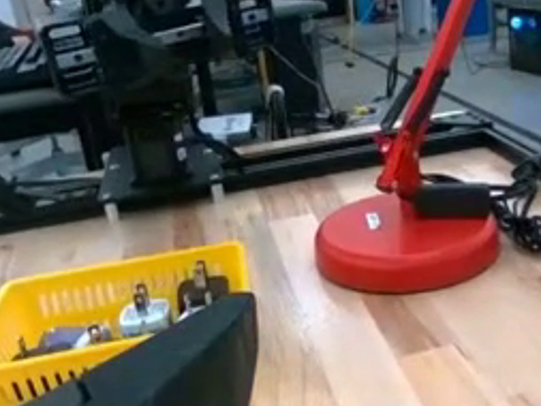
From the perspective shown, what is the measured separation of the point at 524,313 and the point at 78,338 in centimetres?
28.4

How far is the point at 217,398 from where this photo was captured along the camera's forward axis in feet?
0.300

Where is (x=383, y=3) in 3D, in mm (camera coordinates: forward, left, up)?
(4540, -756, 1318)

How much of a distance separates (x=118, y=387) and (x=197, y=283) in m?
0.402

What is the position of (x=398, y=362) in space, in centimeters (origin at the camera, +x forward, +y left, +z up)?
(41.7, -7.9, -9.7)

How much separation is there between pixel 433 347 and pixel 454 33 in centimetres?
27.6

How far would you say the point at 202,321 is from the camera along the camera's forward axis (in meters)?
0.097

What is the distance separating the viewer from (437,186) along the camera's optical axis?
54.3 cm

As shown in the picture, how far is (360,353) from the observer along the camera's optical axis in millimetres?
432

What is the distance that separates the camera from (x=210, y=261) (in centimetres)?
48.2

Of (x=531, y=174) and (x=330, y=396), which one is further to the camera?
(x=531, y=174)

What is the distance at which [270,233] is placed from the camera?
0.643 meters

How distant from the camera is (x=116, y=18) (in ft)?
1.775

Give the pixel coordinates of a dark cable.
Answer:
[533, 231]

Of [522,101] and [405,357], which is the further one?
[522,101]

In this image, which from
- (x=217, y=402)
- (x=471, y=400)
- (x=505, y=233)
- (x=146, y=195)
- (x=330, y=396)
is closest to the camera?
(x=217, y=402)

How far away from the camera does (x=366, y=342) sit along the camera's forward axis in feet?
1.457

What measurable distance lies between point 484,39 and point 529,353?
5343 mm
